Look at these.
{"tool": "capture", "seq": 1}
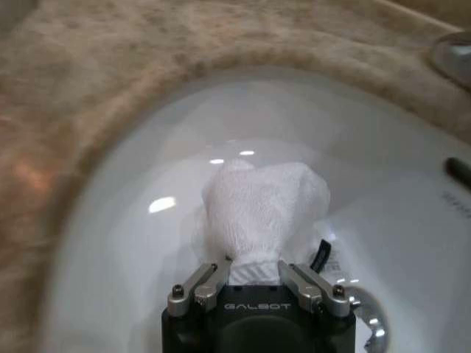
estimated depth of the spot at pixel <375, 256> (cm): 28.6
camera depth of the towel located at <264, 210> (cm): 17.4
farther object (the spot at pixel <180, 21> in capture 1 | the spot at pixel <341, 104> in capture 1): spot at pixel <180, 21> in capture 1
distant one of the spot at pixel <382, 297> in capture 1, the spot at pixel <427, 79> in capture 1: spot at pixel <382, 297> in capture 1
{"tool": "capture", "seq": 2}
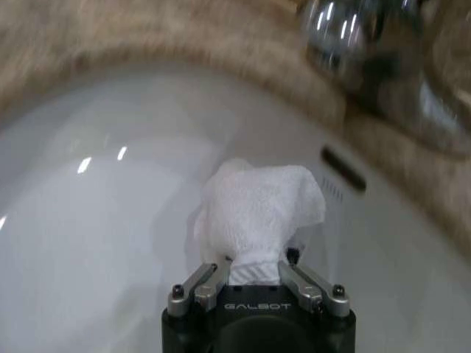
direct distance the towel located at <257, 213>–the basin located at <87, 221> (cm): 19.4
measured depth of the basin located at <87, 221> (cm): 25.6
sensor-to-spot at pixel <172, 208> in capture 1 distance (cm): 27.0
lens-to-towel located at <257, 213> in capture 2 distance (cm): 17.4
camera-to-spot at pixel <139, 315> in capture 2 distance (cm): 23.4
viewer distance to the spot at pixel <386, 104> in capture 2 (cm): 20.5
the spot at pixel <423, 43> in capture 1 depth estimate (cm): 26.8
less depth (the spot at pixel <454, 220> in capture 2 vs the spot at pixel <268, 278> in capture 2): spot at pixel <268, 278> in capture 2
